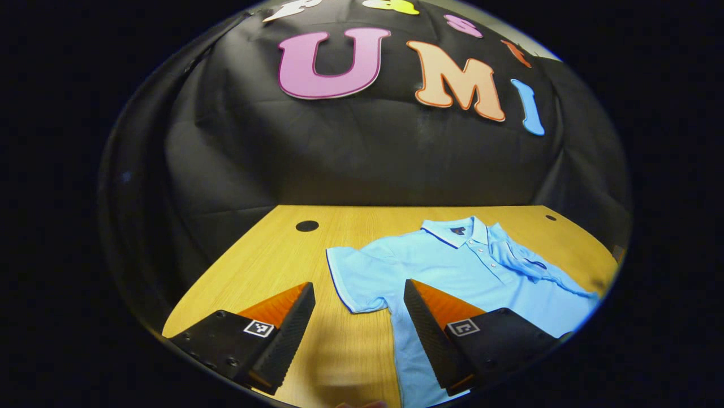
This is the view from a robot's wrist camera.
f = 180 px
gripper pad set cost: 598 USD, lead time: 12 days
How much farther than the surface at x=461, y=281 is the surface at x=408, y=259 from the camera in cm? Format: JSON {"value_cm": 6.9}
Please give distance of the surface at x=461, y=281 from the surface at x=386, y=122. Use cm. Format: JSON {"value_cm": 42.5}
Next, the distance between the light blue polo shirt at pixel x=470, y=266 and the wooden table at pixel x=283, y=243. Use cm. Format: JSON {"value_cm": 33.9}
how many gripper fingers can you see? There are two gripper fingers in view.
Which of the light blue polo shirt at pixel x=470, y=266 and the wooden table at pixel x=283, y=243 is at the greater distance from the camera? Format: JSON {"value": "wooden table"}
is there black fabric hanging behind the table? Yes, there is.
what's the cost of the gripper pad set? 598 USD
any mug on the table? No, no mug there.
